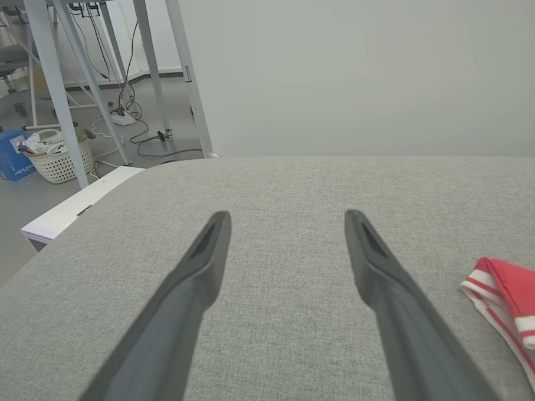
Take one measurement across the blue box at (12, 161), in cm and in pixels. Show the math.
Real size ≈ 22.5 cm
Edges: (0, 132), (19, 178)
Size in the image = √((19 - 0)² + (178 - 132)²) = 50 px
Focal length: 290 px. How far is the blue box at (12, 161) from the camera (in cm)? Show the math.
Depth = focal length · real size / size in the image = 290 · 22.5 / 50 = 130.5 cm
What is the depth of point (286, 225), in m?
0.292
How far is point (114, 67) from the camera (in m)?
2.504
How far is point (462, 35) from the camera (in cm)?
48.5
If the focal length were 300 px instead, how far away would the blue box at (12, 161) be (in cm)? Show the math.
Depth = focal length · real size / size in the image = 300 · 22.5 / 50 = 135.0 cm
